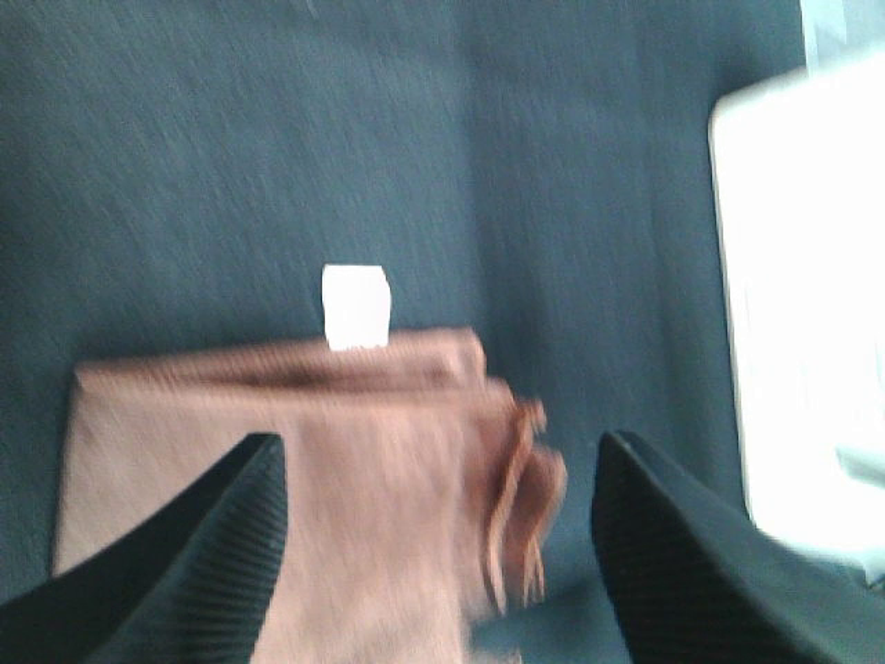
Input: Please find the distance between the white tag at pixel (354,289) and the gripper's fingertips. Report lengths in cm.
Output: approximately 14.4cm
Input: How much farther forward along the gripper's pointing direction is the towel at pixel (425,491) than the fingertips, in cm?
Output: approximately 13.0cm
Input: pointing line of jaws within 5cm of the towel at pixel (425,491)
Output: no
